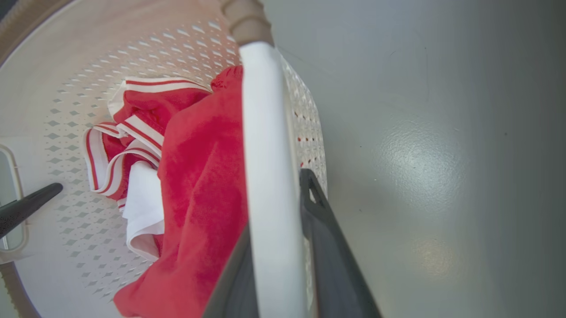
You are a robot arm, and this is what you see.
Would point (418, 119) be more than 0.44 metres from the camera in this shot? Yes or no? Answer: No.
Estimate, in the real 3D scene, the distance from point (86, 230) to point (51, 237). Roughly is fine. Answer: 0.03 metres.
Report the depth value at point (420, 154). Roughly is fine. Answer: 0.21 metres.
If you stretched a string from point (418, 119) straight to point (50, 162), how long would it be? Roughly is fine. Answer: 0.37 metres.
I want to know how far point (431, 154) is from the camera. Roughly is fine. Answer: 0.20 metres.
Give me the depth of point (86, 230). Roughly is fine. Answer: 0.23 metres.
